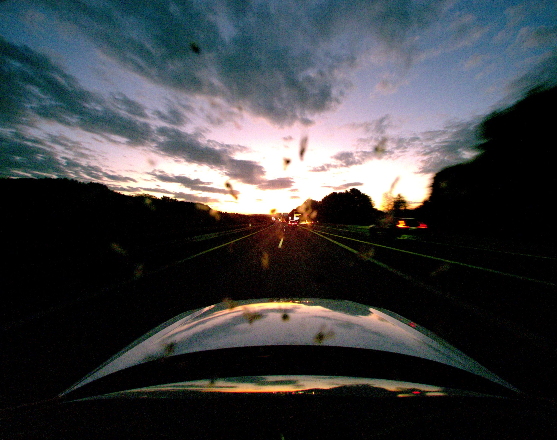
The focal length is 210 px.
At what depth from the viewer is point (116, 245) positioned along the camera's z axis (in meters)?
6.77

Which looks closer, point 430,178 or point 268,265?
point 268,265

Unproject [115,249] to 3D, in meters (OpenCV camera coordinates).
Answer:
(-5.57, 1.01, 6.97)

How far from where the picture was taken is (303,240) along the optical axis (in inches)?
601

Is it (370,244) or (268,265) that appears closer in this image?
(268,265)

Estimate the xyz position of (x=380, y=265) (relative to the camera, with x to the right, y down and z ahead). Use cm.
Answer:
(317, 148, 675)

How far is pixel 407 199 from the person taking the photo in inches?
1374

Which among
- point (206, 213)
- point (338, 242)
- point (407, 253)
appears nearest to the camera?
point (407, 253)

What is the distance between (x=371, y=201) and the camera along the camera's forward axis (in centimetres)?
7648

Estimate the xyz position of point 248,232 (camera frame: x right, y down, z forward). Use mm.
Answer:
(-4235, 1734, 26443)

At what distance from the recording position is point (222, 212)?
20.7 meters

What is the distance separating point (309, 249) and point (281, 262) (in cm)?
335

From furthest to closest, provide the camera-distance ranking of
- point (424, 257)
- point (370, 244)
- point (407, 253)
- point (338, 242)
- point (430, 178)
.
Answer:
point (430, 178), point (338, 242), point (370, 244), point (407, 253), point (424, 257)

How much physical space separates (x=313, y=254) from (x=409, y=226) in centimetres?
737

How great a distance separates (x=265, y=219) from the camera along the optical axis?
58472 mm

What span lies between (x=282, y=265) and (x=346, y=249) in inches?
174

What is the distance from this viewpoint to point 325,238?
16.9 metres

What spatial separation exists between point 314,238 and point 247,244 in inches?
241

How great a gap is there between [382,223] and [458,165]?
13.2 metres

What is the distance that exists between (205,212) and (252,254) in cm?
943

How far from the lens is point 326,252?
956cm

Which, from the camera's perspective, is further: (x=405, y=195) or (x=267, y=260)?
(x=405, y=195)

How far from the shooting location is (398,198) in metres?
35.0
